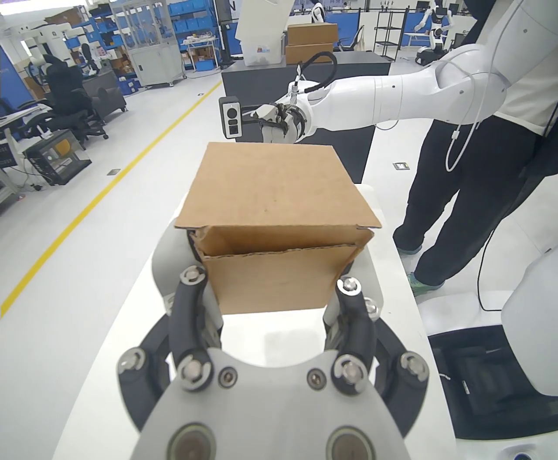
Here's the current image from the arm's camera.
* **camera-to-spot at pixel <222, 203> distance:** 0.09 m
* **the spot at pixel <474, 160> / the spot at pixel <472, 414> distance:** 0.78 m
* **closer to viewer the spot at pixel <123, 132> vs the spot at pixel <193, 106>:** the spot at pixel <123, 132>
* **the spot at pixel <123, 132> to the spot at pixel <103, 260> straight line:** 2.55 m
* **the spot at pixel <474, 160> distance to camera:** 0.60 m
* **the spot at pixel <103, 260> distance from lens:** 1.39 m
